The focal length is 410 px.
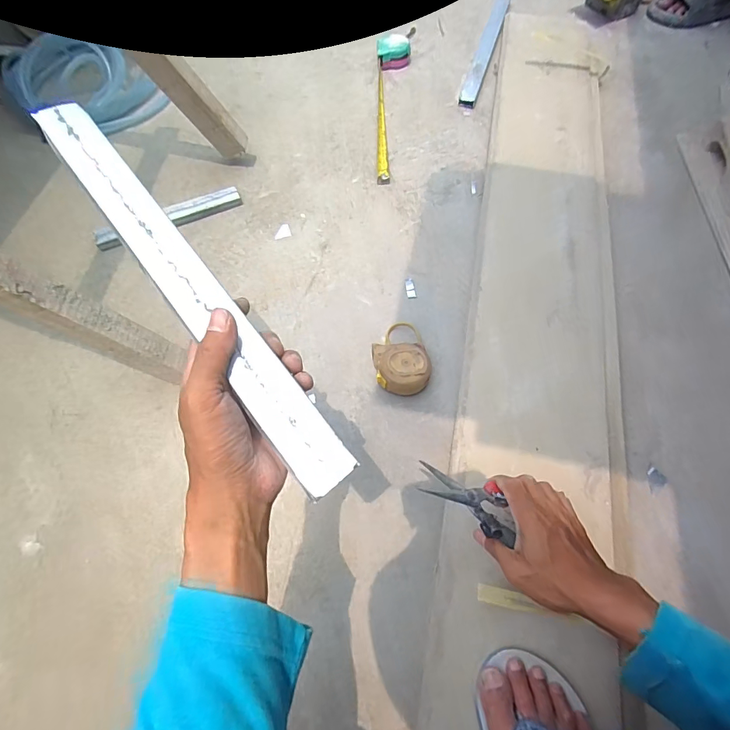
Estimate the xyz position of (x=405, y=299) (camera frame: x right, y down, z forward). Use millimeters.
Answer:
(68, -109, 689)

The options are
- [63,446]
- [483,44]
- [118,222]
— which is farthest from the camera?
[483,44]

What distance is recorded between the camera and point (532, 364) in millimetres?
596

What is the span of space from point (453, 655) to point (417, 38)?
1.393 m

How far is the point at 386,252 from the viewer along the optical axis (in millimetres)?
743

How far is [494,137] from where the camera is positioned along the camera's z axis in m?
0.885

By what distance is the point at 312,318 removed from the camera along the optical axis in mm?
668

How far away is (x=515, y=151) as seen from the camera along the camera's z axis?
33.16 inches

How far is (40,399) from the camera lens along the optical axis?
59.9 centimetres

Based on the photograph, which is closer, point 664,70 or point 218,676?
point 218,676

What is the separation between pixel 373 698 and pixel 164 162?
3.245ft

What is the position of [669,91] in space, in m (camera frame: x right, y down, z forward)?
(0.792, -0.712, 1.072)

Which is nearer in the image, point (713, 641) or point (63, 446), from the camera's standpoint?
point (713, 641)

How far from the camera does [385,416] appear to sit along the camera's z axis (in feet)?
1.922

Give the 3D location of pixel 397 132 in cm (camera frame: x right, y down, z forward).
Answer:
(7.3, -51.9, 91.7)

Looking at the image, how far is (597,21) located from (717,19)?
0.381 m

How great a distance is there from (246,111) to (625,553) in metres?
1.092

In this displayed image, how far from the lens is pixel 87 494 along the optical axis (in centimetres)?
53.3

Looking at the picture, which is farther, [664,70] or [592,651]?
[664,70]

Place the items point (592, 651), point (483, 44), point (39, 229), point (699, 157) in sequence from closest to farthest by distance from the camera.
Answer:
1. point (592, 651)
2. point (39, 229)
3. point (699, 157)
4. point (483, 44)

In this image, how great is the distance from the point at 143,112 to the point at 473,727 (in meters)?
1.253

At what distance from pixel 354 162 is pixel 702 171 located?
0.740 metres

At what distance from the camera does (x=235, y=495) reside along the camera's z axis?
24.9 centimetres
